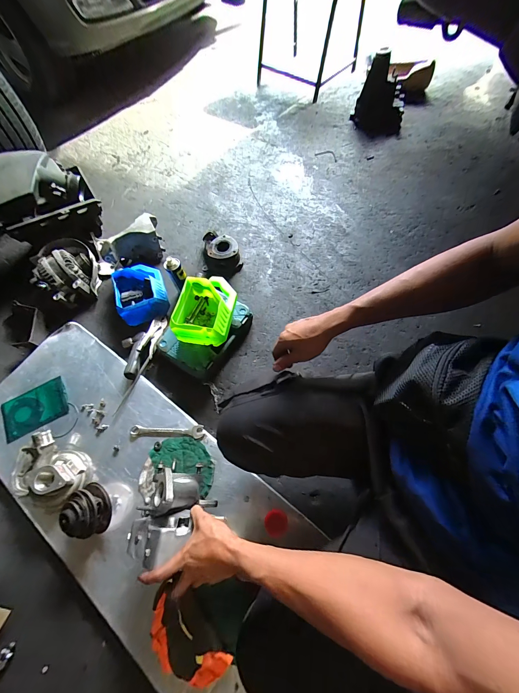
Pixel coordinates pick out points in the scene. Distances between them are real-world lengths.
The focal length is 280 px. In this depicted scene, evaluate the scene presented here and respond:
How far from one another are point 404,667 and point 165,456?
23.61 inches

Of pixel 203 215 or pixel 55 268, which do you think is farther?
pixel 203 215

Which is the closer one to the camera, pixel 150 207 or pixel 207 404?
pixel 207 404

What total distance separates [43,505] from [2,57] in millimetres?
1967

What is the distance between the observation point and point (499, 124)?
128.0cm

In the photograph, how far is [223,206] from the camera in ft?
3.822

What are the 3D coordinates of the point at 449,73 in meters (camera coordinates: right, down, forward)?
(1.009, -1.446, 1.484)

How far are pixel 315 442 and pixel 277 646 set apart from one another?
30.2 centimetres

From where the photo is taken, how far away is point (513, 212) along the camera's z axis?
100.6 centimetres

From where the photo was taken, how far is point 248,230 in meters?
1.098

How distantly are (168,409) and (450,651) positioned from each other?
689 mm

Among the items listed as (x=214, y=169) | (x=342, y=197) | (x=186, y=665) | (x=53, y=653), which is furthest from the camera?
(x=214, y=169)

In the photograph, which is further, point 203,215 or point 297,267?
point 203,215

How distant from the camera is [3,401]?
81.6cm

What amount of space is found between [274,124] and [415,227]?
86.4 cm

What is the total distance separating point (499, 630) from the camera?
220 mm

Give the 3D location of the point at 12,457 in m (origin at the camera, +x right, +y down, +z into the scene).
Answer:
(-0.663, 0.297, 0.749)

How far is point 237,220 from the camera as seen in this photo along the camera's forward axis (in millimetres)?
1124

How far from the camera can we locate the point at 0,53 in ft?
4.227

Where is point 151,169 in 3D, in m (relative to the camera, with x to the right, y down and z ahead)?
(-0.490, -0.800, 1.265)

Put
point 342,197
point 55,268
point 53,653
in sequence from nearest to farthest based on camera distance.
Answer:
point 53,653 → point 55,268 → point 342,197

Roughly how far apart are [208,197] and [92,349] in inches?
30.08

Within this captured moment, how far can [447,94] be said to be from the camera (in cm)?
143.6
